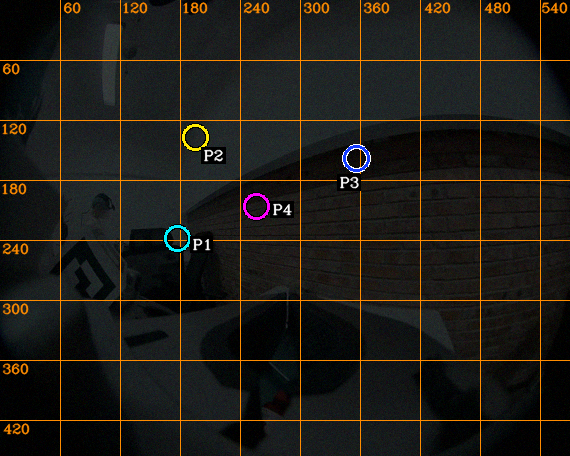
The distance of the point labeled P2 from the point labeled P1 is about 179.8 cm.
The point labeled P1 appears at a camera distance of 214.8 cm.
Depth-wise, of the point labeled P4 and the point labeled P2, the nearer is the point labeled P4.
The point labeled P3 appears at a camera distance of 50.5 cm.
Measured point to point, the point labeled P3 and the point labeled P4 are 67.3 cm apart.
